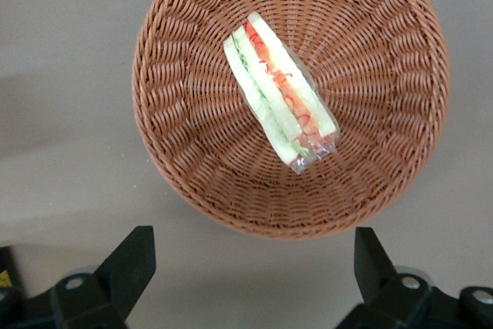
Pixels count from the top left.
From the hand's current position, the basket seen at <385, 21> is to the right.
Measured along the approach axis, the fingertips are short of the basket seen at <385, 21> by 0.186 m.
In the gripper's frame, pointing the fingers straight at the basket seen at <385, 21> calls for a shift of 0.113 m to the right and 0.121 m up.
